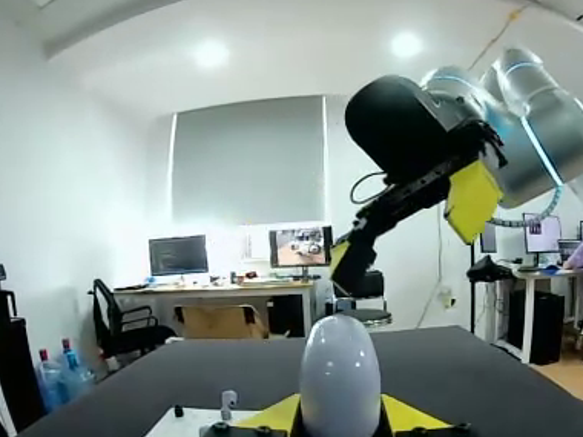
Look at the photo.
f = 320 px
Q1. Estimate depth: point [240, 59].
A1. Roughly 239.7 centimeters.

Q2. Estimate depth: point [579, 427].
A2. Roughly 16.5 centimeters.

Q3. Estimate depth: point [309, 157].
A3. Roughly 297.0 centimeters.

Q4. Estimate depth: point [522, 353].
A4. Roughly 178.1 centimeters.

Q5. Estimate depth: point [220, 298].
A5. Roughly 225.9 centimeters.

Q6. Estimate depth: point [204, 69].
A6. Roughly 249.5 centimeters.

